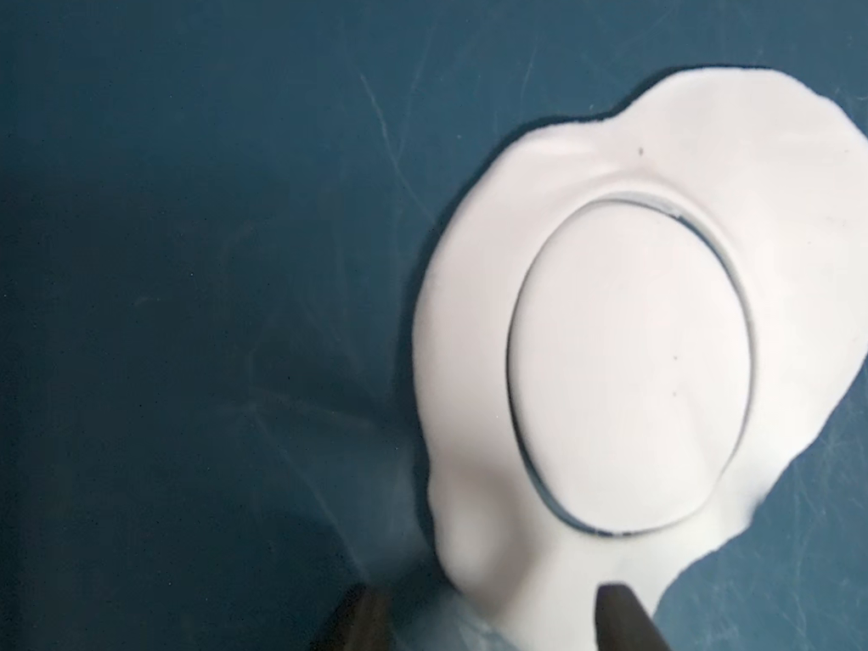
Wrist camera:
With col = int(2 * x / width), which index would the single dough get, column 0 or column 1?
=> column 1
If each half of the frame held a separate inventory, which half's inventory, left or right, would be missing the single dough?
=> left
